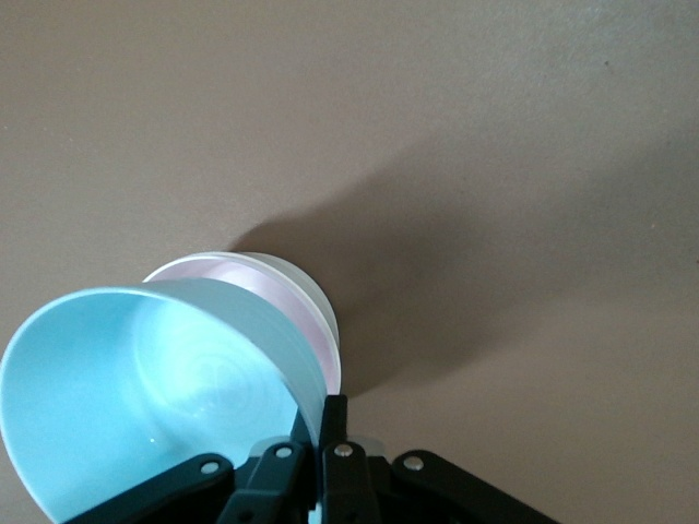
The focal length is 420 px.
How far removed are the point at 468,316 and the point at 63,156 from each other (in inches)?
9.84

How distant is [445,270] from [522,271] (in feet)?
0.128

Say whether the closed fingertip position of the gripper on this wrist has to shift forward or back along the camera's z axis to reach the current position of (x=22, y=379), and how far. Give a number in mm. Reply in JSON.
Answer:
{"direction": "back", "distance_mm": 30}

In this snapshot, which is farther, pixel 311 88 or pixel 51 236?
pixel 51 236

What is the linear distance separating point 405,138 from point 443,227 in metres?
0.049

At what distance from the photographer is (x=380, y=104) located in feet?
0.689

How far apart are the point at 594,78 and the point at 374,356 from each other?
0.177 m

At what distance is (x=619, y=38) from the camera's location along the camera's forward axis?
0.609ft

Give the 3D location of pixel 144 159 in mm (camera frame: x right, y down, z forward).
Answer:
(-118, -59, 238)

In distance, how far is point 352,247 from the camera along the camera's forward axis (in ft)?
0.754

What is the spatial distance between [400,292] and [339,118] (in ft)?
0.317

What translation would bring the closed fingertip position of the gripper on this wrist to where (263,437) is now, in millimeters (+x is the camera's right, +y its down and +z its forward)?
(-27, 15, 17)

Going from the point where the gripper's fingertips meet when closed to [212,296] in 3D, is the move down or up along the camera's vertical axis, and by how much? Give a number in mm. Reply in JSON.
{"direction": "up", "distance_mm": 49}

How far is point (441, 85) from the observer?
0.203 metres

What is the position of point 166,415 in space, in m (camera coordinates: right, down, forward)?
(-0.079, 0.064, 0.178)

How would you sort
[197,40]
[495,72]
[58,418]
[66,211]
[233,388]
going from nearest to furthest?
[58,418] < [233,388] < [495,72] < [197,40] < [66,211]

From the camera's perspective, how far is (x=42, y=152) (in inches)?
9.76

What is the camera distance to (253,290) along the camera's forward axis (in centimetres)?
20.3

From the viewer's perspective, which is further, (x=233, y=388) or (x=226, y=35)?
(x=226, y=35)

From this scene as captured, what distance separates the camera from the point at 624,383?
0.725 feet

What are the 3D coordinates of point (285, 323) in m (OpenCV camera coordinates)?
(-0.024, 0.021, 0.150)

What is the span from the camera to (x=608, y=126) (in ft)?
0.636

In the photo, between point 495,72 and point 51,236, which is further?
point 51,236

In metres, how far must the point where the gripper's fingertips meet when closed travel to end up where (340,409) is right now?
0.021

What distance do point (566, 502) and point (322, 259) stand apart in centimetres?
19.9

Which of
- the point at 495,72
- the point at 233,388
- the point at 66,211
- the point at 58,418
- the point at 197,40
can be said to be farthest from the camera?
the point at 66,211

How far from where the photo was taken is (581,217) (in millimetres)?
205
